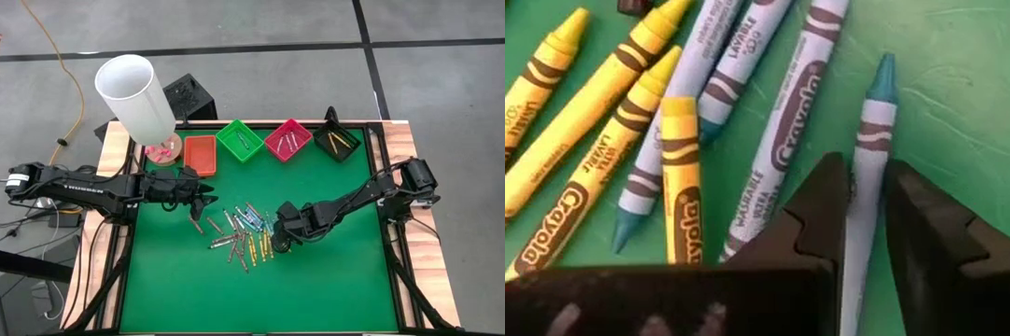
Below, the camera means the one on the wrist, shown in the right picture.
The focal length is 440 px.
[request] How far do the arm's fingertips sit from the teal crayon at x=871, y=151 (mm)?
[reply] Close to 9 millimetres.
